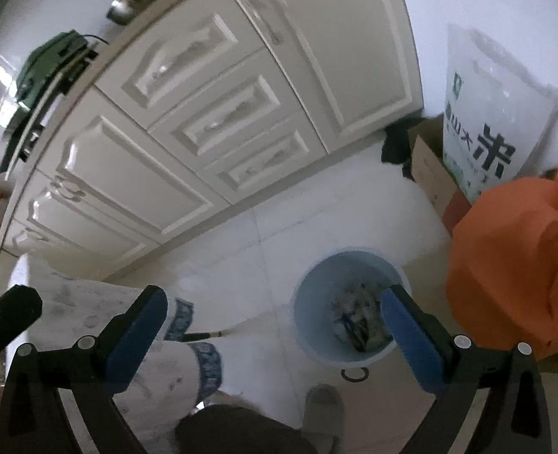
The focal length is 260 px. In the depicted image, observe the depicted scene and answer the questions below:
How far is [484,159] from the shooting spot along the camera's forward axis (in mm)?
377

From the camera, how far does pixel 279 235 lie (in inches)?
37.14

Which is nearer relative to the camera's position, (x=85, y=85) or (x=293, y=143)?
(x=85, y=85)

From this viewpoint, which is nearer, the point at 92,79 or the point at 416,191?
the point at 92,79

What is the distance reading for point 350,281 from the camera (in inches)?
25.09

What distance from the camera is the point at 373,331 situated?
0.610 metres

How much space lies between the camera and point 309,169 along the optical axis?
3.124 ft

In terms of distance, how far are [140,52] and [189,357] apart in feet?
2.052

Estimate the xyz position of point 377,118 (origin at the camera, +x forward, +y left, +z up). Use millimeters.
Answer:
(787, -340, 364)

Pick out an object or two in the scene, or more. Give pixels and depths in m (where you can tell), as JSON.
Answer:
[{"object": "white rice bag", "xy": [495, 117]}, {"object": "small dark ring", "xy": [355, 374]}, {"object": "cardboard box", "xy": [433, 171], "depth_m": 0.603}, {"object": "orange plastic bag", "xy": [529, 268]}]

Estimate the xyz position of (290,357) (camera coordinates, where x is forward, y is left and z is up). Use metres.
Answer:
(0.729, -0.039, -0.404)

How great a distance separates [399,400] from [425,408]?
0.265 feet

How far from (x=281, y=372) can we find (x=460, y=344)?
0.777m

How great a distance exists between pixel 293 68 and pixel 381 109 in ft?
1.143

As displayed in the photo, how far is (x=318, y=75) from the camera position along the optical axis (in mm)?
614

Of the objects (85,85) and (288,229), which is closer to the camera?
(85,85)

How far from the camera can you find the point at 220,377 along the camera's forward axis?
12.21 inches

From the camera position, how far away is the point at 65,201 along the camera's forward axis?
72.6cm
